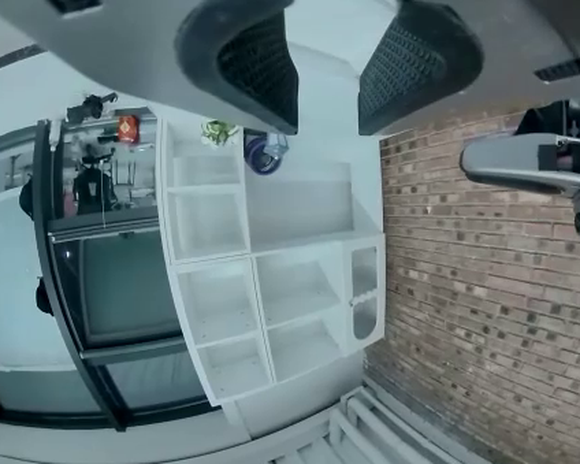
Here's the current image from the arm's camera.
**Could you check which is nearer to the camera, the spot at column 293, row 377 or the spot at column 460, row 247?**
the spot at column 460, row 247

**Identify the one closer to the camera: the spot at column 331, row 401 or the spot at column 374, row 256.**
the spot at column 374, row 256

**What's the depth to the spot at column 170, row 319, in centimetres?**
about 133.9 cm

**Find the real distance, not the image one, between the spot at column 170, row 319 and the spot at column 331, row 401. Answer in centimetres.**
about 144.2 cm

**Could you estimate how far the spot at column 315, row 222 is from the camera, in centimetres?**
about 124.3 cm

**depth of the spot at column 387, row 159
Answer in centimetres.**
about 110.7 cm

